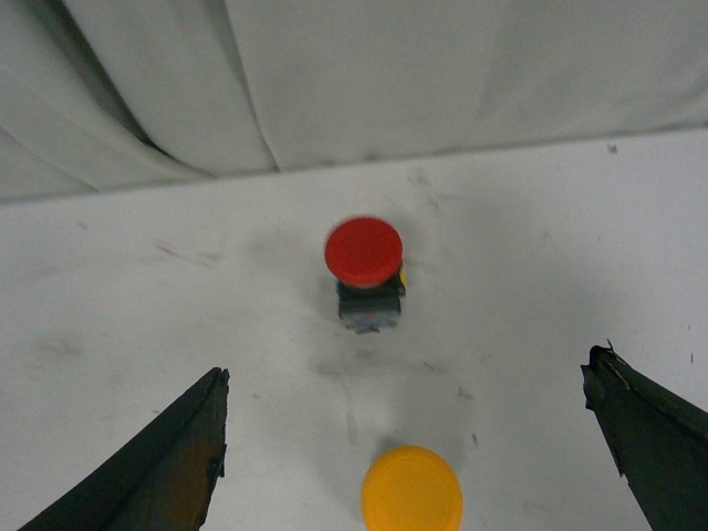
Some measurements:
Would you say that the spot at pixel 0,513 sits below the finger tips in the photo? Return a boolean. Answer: True.
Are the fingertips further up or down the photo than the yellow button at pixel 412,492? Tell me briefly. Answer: In the photo, the fingertips appear further up.
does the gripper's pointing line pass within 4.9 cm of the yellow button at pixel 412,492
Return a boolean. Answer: false
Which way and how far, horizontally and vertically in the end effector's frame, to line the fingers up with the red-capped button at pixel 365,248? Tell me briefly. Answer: You'd move 0.3 cm left and 2.8 cm down.
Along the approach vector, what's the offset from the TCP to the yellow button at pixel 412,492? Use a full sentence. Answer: To be level with the yellow button at pixel 412,492, the gripper must still advance 2.5 cm.
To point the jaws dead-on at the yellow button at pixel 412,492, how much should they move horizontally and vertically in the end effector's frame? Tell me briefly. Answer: Move 1.3 cm right and 8.4 cm down.
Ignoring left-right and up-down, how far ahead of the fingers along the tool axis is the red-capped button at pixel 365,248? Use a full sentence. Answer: To be level with the red-capped button at pixel 365,248, the gripper must still advance 11.5 cm.
